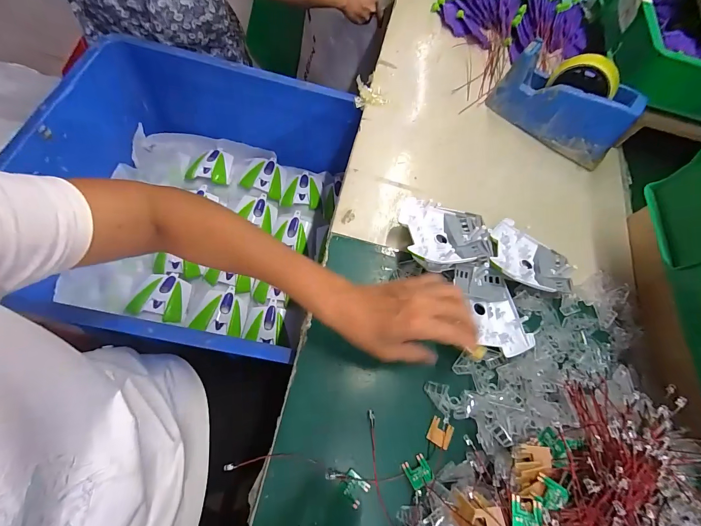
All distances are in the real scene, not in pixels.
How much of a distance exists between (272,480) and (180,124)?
70.4cm

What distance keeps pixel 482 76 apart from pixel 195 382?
70.3 cm

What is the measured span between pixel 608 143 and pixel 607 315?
26.4 cm

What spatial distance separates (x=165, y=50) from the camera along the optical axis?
58.9 centimetres

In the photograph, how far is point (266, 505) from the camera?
0.319 meters

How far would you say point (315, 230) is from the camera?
718mm

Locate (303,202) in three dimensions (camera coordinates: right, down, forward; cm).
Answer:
(-10.5, -13.4, 73.3)

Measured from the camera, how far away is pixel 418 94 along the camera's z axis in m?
0.557

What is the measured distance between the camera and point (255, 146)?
75.4 cm

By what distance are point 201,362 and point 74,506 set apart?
277 millimetres

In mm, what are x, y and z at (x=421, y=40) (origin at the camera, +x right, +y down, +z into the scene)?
(131, -412, 612)

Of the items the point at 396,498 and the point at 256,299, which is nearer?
the point at 396,498

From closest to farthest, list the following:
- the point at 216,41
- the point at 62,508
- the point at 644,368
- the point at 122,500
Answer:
the point at 62,508, the point at 122,500, the point at 644,368, the point at 216,41

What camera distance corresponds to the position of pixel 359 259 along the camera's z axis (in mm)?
434

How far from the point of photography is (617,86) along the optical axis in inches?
18.29

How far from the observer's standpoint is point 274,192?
0.780m

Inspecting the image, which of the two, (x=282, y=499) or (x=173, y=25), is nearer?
(x=282, y=499)

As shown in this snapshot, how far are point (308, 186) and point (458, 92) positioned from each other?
351 millimetres

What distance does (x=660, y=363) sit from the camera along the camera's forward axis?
1.319 ft

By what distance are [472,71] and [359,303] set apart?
52.2 cm

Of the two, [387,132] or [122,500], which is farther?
[387,132]

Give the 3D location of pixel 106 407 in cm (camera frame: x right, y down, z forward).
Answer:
(-24.6, 14.6, 33.3)

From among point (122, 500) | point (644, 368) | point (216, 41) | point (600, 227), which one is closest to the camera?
point (122, 500)
